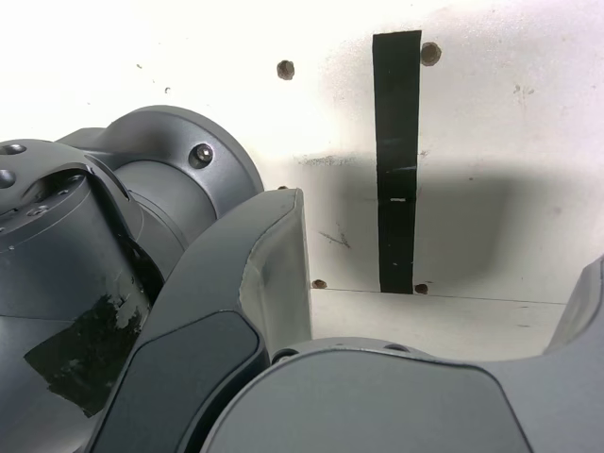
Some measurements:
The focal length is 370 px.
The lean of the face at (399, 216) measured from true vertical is 90 deg.
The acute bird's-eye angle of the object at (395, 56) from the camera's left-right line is 82 deg.
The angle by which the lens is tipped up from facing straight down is 37 deg.
